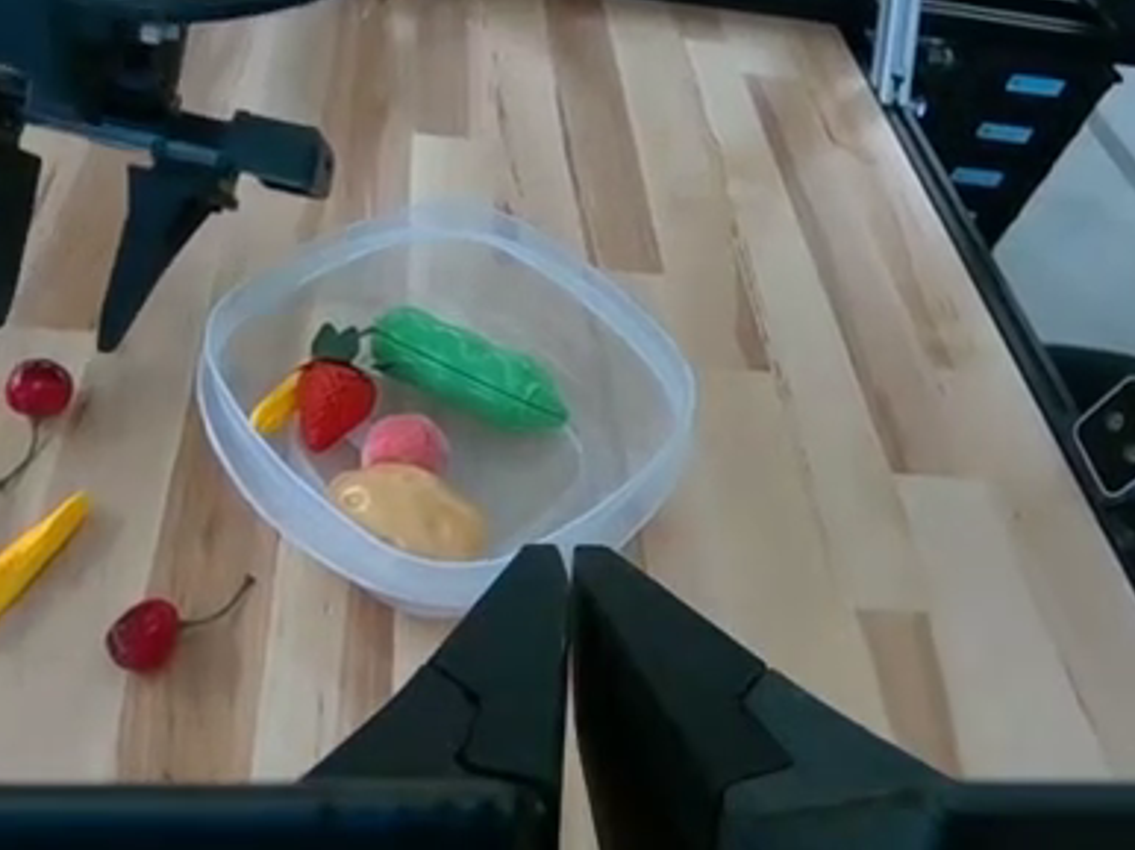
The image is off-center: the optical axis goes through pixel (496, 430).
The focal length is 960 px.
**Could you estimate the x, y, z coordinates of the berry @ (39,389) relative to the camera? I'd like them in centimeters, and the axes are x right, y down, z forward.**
[-17.7, -1.6, 36.9]

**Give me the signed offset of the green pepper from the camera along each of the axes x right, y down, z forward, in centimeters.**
[-0.5, -2.2, 39.4]

